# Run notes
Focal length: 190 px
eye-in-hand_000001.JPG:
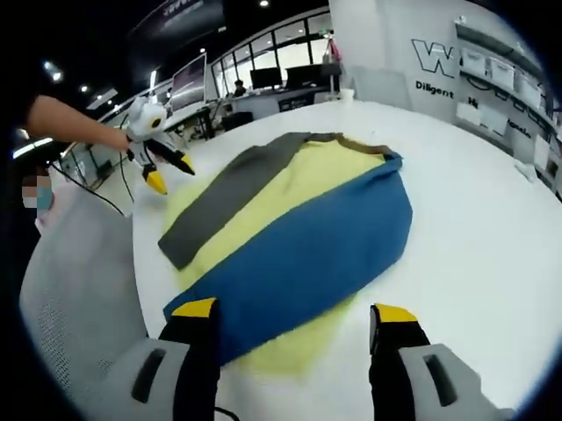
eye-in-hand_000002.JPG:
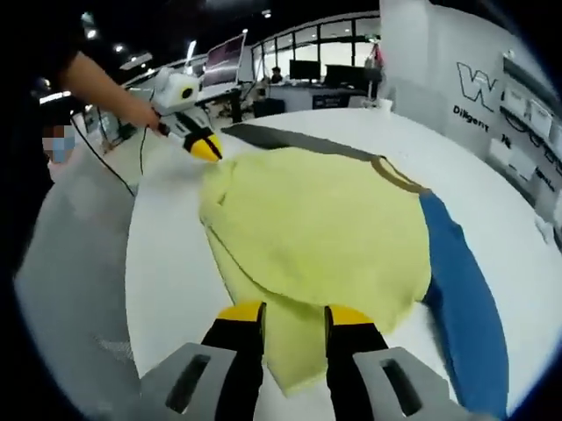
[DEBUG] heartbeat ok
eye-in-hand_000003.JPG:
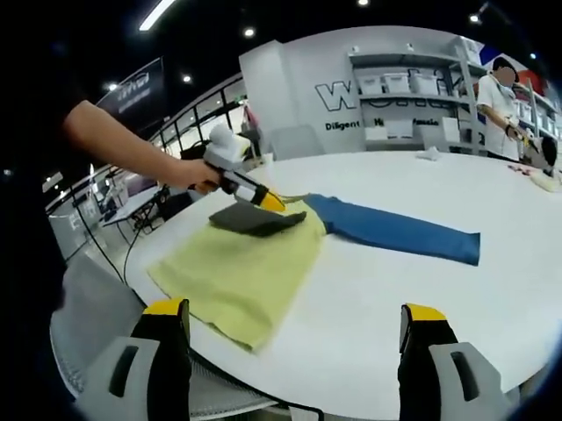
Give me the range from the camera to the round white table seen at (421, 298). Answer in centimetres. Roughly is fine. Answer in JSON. {"answer_cm": 17}
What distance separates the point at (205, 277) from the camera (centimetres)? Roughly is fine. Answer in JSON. {"answer_cm": 29}
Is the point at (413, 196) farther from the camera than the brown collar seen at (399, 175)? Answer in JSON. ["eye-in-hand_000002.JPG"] {"answer": false}
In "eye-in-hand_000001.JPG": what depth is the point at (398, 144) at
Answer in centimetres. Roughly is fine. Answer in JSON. {"answer_cm": 36}
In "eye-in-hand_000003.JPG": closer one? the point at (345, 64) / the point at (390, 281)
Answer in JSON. {"answer": "point at (390, 281)"}
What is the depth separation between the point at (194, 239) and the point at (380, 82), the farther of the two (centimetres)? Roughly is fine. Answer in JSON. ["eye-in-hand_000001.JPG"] {"answer_cm": 68}
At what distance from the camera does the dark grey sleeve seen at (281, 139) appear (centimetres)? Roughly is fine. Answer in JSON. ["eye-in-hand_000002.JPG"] {"answer_cm": 42}
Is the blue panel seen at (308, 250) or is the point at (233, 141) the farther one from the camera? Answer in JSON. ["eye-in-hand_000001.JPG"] {"answer": "point at (233, 141)"}
